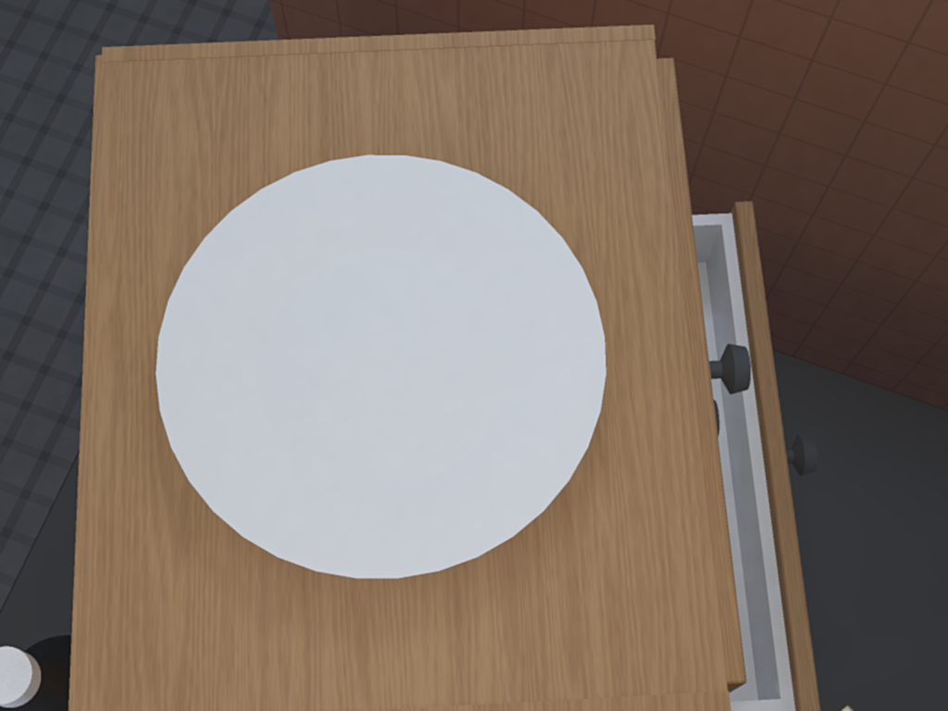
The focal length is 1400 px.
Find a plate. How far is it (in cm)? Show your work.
Position in the image: (380, 367)
Edges: (156, 366), (604, 366)
Span in the image = 604 - 156 = 448 px
True span ≈ 22.1 cm
Distance = focal length · true span / span in the image = 1400 · 22.1 / 448 = 69.1 cm
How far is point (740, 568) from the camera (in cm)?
96.2
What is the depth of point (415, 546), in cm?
66.4
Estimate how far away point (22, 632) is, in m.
1.048
